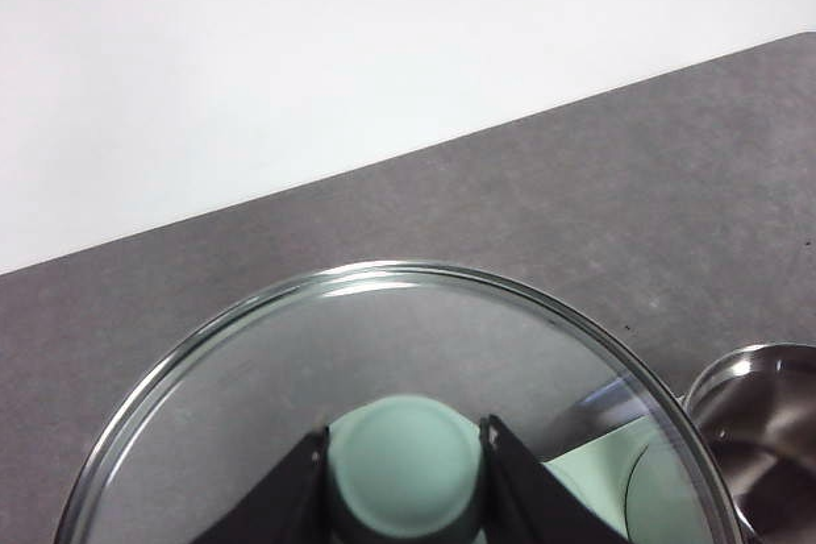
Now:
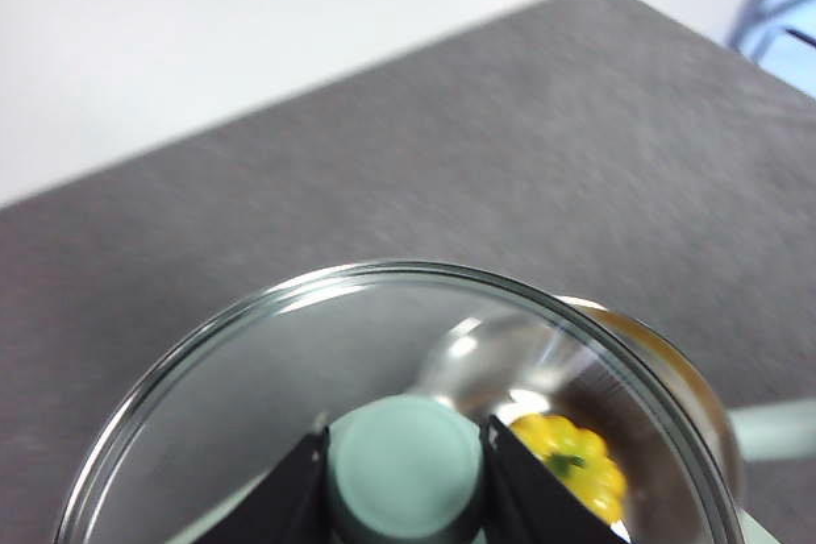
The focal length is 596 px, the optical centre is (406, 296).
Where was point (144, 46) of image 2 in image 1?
[403, 72]
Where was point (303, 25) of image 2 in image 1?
[536, 60]
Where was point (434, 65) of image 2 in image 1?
[649, 104]
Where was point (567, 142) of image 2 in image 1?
[790, 193]
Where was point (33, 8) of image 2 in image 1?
[329, 33]
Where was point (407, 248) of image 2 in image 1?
[619, 280]
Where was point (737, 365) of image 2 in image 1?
out of view
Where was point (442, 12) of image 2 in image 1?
[663, 53]
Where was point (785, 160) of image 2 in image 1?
out of view
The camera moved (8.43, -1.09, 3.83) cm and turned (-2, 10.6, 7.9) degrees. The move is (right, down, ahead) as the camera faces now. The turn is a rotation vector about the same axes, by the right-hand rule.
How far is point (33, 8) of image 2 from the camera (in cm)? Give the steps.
Match in image 1: (329, 33)
Lens distortion: small
With the camera's turn undone = (329, 33) rotated by (2, -10.6, -7.9) degrees = (171, 16)
Shift in x = 171 - 33 = 138 px
Pixels from centre = 171 - 406 = -235 px
Depth = (focal length × move right - pixels from centre × move ahead) / shift = (596 × 8.43 - (-235) × 3.83) / 138 = (5024.28 - (-900.05)) / 138 = 5924.33 / 138 = 42.9 cm
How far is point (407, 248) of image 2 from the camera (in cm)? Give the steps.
Match in image 1: (619, 280)
Lens distortion: small
With the camera's turn undone = (619, 280) rotated by (2, -10.6, -7.9) degrees = (496, 240)
Shift in x = 496 - 407 = 89 px
Pixels from centre = 496 - 406 = 90 px
Depth = (focal length × move right - pixels from centre × move ahead) / shift = (596 × 8.43 - 90 × 3.83) / 89 = (5024.28 - 344.7) / 89 = 4679.58 / 89 = 52.6 cm
